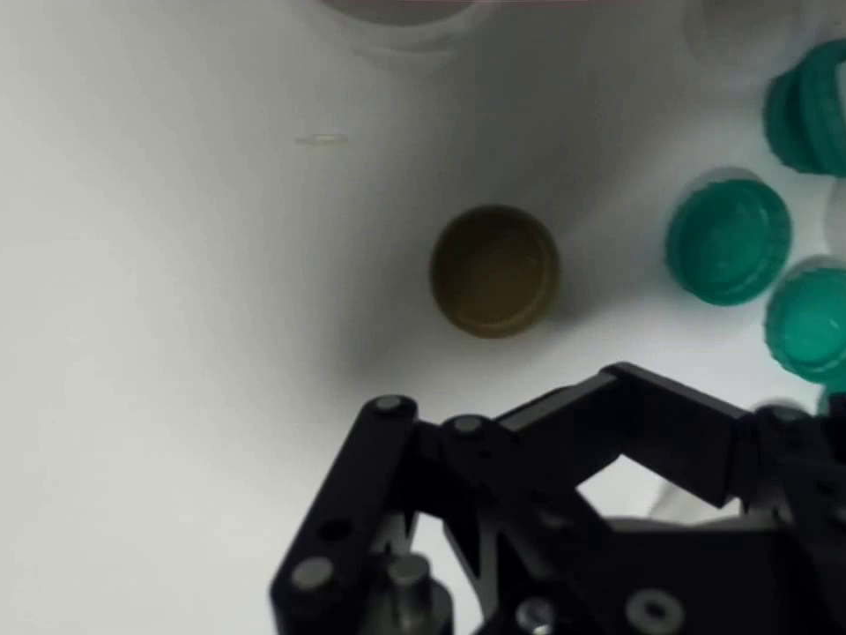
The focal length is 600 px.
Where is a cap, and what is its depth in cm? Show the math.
Pixel: (493, 271)
Edge pixels: (494, 205), (494, 338)
Apparent size = 338 - 205 = 133 px
Real size: about 4.1 cm
Distance from the camera = focal length * real size / apparent size = 600 * 4.1 / 133 = 18.5 cm
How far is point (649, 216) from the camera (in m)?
0.194
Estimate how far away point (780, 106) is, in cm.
18.5
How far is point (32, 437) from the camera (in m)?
0.176
